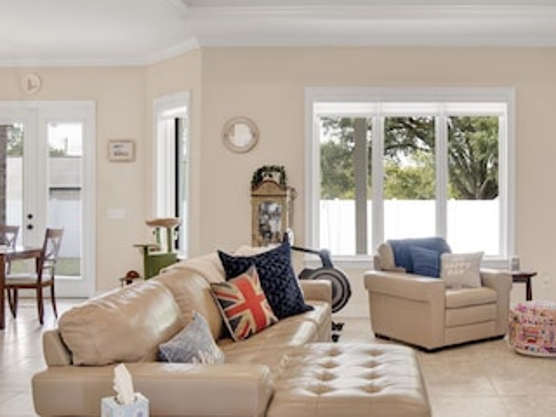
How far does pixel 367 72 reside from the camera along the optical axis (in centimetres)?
656

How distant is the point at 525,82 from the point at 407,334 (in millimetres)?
2976

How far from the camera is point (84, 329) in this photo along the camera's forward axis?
270cm

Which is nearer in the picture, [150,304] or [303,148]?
[150,304]

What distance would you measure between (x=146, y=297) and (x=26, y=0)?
12.5 feet

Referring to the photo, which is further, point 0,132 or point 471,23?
point 0,132

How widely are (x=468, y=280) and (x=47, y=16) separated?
4.52 m

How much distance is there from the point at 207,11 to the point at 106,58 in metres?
2.25

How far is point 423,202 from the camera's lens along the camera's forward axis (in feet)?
21.7

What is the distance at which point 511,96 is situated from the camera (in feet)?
20.7

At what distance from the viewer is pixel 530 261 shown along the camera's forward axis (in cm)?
632

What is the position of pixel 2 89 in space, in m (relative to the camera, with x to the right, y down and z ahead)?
(-3.20, -1.42, 8.24)

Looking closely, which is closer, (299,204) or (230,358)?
(230,358)

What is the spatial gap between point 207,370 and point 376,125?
4.53 meters

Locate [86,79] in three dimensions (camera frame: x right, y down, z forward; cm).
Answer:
(-220, -153, 799)

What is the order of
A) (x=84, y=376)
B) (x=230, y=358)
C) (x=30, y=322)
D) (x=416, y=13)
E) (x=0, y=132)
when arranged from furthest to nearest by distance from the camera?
1. (x=0, y=132)
2. (x=30, y=322)
3. (x=416, y=13)
4. (x=230, y=358)
5. (x=84, y=376)

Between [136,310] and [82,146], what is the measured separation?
5.48 m

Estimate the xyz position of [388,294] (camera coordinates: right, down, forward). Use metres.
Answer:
(0.94, 0.73, 5.37)

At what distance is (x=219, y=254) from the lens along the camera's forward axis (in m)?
4.22

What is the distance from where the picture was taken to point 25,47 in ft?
25.2

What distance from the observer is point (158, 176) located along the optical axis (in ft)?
25.2

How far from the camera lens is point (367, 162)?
22.0ft

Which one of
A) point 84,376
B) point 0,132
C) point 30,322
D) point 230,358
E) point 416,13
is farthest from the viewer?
point 0,132
